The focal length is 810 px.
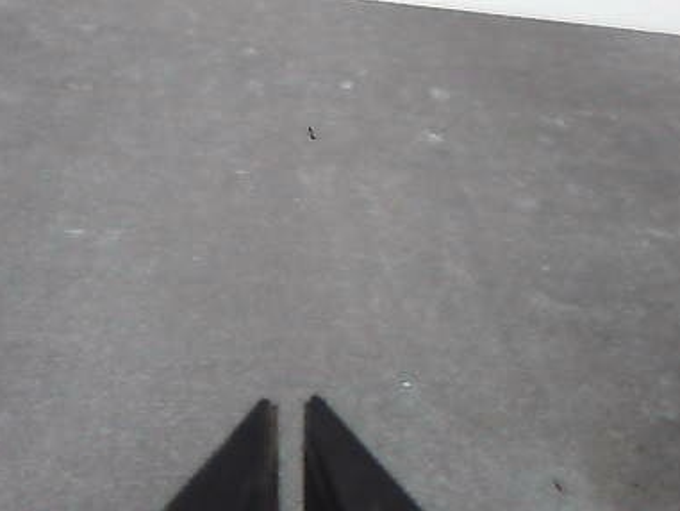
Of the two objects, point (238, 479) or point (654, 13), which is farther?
point (654, 13)

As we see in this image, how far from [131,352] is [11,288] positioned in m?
0.061

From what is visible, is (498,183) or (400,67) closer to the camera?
(498,183)

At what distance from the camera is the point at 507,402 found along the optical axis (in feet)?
1.027

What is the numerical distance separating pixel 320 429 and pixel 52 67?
451mm

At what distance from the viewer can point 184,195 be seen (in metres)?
0.399

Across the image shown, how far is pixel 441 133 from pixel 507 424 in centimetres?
24.5

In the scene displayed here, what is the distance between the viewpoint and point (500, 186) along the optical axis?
45.8 centimetres

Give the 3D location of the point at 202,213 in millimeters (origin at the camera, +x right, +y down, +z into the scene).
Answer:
(-66, -20, 387)

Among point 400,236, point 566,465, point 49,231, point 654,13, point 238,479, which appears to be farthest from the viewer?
point 654,13

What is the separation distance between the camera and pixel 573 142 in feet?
1.723

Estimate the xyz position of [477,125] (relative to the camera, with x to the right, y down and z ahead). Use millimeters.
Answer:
(88, -83, 524)

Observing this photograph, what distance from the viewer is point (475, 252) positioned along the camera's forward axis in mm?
397

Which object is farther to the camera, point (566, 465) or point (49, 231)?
point (49, 231)

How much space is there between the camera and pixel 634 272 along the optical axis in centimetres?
40.5

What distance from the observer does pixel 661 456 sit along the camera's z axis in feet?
0.998

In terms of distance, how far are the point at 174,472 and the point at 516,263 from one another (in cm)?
20.3

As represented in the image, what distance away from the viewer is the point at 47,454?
258 mm

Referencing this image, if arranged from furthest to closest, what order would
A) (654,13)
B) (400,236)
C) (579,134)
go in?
(654,13)
(579,134)
(400,236)

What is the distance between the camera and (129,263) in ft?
1.134

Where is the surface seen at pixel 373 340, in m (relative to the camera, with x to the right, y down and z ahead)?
(0.014, 0.034, 0.330)

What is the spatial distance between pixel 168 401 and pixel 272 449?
184 millimetres

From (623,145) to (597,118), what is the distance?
3.9 cm
